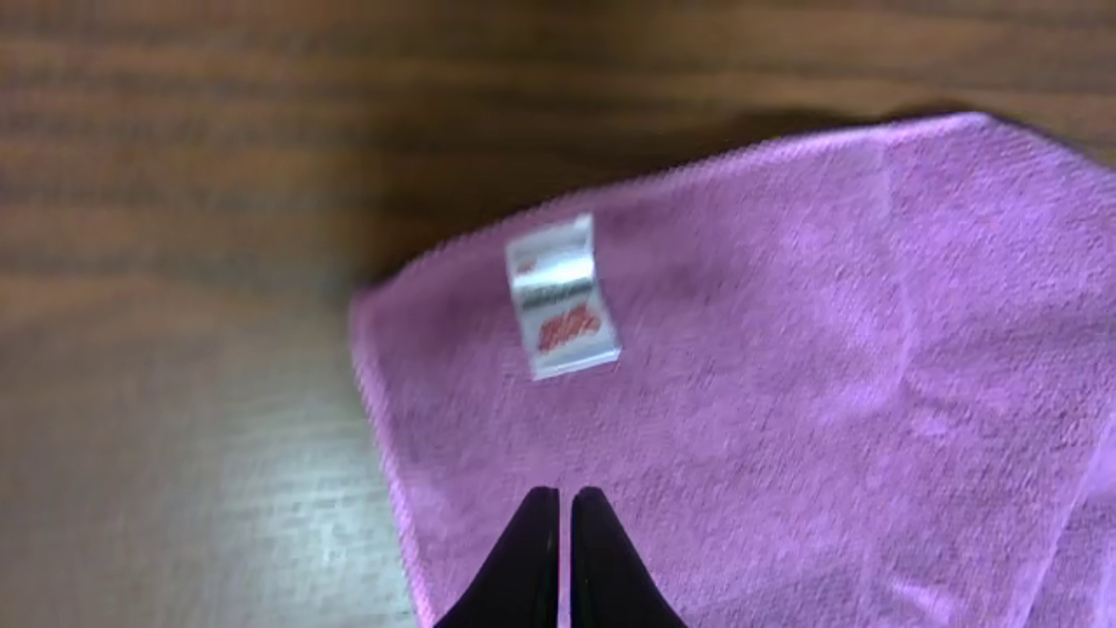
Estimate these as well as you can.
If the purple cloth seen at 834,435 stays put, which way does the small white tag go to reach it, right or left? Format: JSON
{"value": "right"}

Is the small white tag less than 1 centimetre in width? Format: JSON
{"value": false}

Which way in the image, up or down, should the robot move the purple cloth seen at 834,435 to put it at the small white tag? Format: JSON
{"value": "up"}

